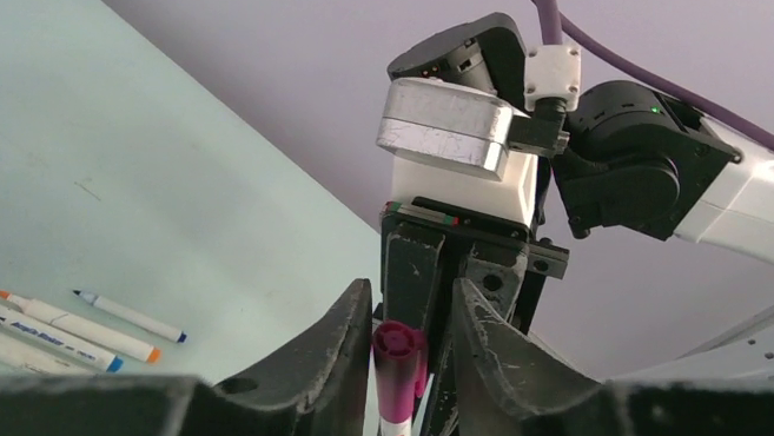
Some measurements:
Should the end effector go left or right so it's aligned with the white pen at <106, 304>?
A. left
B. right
A
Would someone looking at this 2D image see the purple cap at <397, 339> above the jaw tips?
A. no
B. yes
A
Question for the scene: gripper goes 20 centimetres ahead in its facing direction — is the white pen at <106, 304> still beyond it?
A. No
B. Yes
A
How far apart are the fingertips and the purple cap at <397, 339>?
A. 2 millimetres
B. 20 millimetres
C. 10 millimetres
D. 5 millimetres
B
